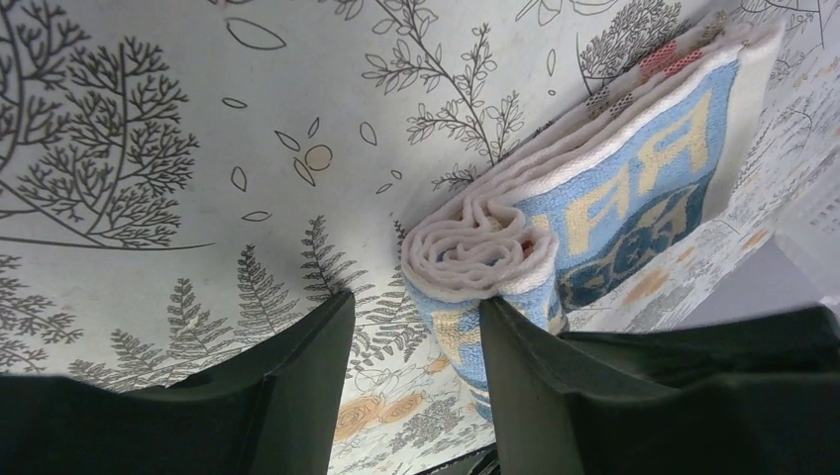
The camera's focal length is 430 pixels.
The towel seen at x=613, y=183: still ahead of the fingertips after they advance 2.4 cm in the direction they face? Return JSON. Answer: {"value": true}
If I wanted my jaws lined up with the towel seen at x=613, y=183, how far would I slide sideways, in cm? Return JSON. Use signs: + is left. Answer: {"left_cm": -7.4}
